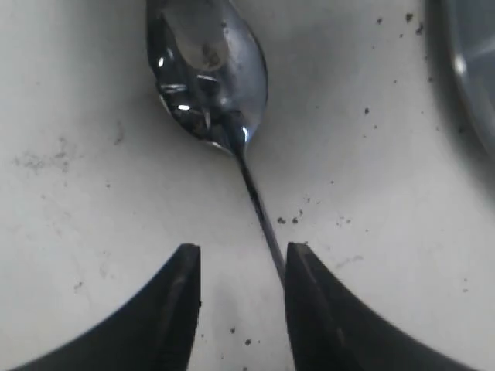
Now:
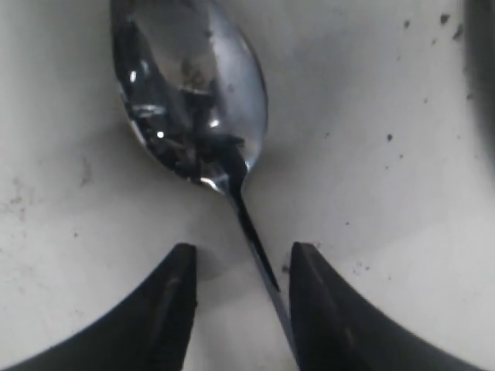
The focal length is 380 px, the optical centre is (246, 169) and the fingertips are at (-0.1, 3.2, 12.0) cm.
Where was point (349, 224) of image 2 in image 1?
[333, 182]
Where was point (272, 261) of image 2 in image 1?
[270, 214]
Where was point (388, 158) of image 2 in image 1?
[365, 128]
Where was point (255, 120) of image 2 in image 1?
[258, 95]
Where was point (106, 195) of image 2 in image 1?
[134, 154]
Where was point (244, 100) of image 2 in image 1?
[250, 77]
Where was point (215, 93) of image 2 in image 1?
[227, 71]
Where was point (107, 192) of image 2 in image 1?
[135, 151]
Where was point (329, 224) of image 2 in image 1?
[316, 181]
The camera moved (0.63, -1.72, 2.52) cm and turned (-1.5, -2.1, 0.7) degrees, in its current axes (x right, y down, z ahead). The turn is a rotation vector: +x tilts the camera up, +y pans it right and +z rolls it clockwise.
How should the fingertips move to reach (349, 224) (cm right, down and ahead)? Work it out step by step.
Same point in image 1: (333, 182)
Lens distortion: small
With the camera's turn undone = (333, 182) rotated by (1.5, 2.1, -0.7) degrees = (348, 171)
Parallax in y = 171 - 224 = -53 px
Pixels from centre = 171 - 169 = 2 px
Depth = (focal length × move down - pixels from centre × move ahead) / parallax = (380 × (-1.72) - 2 × 2.52) / (-53) = (-653.6 - 5.04) / (-53) = -658.64 / (-53) = 12.4 cm
Right of the camera = (x - centre x) × depth / focal length = (349 - 246) × 12.4 / 380 = 3.4 cm
Down from the camera = (y - centre y) × depth / focal length = (224 - 169) × 12.4 / 380 = 1.8 cm
Offset = (right, down, depth) - fingertips = (3.4, 1.8, 12.4) - (-0.1, 3.2, 12.0) = (3.5, -1.4, 0.4) cm
Would the fingertips close on that exact spot? maybe
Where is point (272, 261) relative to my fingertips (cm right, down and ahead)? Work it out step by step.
Same point in image 1: (270, 214)
Lens distortion: small
With the camera's turn undone = (270, 214) rotated by (1.5, 2.1, -0.7) degrees = (284, 204)
Parallax in y = 204 - 261 = -57 px
Pixels from centre = 204 - 169 = 35 px
Depth = (focal length × move down - pixels from centre × move ahead) / parallax = (380 × (-1.72) - 35 × 2.52) / (-57) = (-653.6 - 88.2) / (-57) = -741.8 / (-57) = 13.0 cm
Right of the camera = (x - centre x) × depth / focal length = (272 - 246) × 13.0 / 380 = 0.9 cm
Down from the camera = (y - centre y) × depth / focal length = (261 - 169) × 13.0 / 380 = 3.1 cm
Offset = (right, down, depth) - fingertips = (0.9, 3.1, 13.0) - (-0.1, 3.2, 12.0) = (1.0, -0.1, 1.0) cm
Would the fingertips close on that exact spot? maybe
